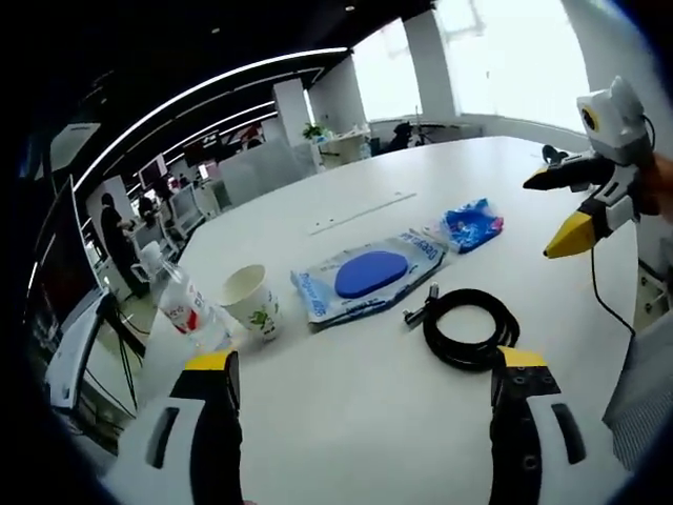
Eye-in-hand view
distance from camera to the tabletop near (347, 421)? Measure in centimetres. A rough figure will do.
17 cm.
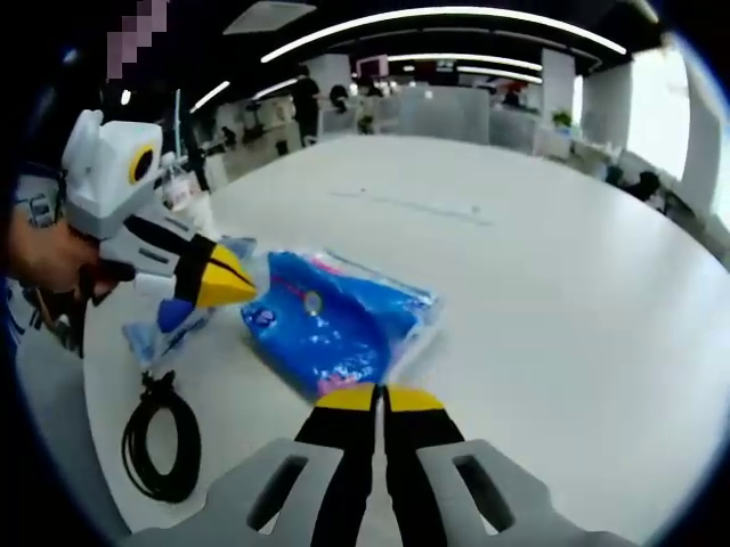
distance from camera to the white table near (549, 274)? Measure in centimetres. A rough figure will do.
22 cm.
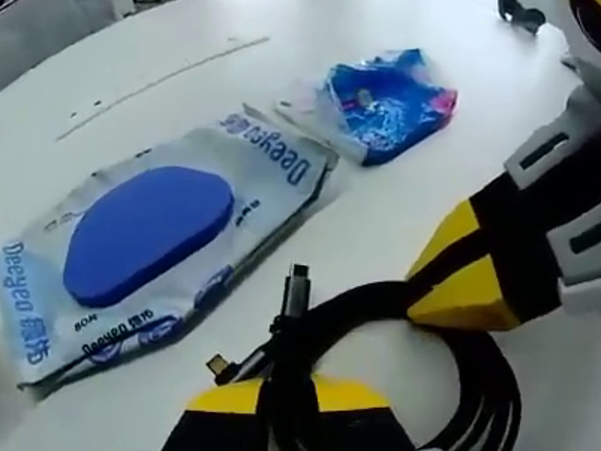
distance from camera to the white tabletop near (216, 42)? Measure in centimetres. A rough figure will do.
37 cm.
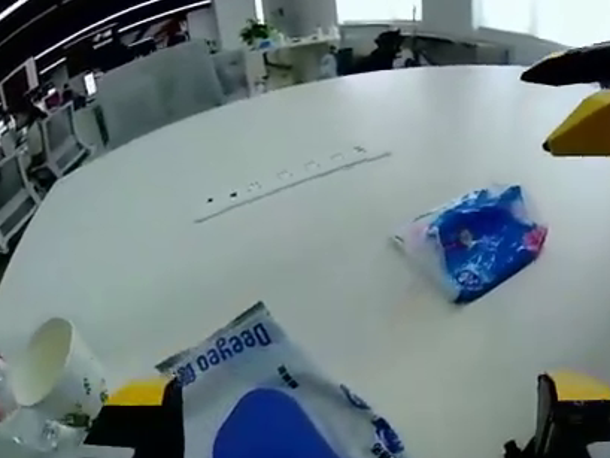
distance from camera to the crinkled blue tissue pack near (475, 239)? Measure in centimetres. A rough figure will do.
25 cm.
